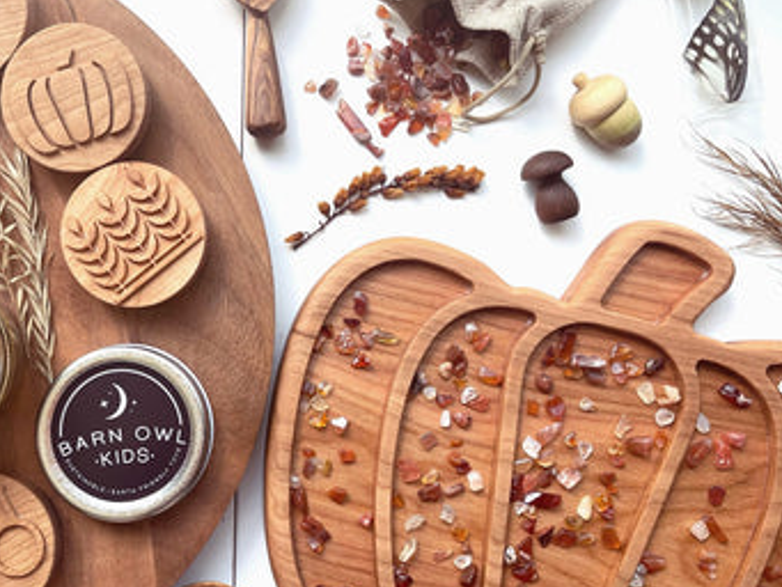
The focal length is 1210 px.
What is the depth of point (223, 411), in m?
0.469
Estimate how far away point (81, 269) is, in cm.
45.6
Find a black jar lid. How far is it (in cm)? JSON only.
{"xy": [124, 432], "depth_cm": 45.6}
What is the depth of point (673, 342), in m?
0.479
